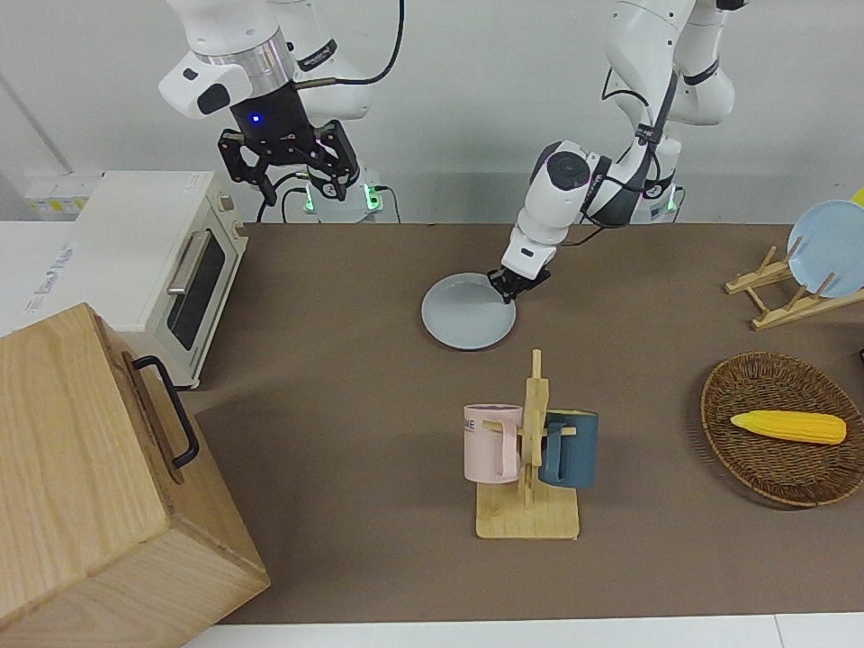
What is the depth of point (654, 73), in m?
0.841
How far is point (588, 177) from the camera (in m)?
0.835
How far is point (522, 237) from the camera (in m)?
0.922
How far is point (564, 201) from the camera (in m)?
0.838
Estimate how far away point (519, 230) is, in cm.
92.4
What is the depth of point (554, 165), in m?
0.830
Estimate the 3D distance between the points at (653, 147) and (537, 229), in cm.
22.7
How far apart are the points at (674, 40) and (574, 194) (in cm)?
28.0
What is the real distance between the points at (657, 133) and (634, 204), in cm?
11.4
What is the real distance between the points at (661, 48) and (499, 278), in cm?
45.9
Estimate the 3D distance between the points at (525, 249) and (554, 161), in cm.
15.5
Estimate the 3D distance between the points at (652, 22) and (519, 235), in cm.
37.0
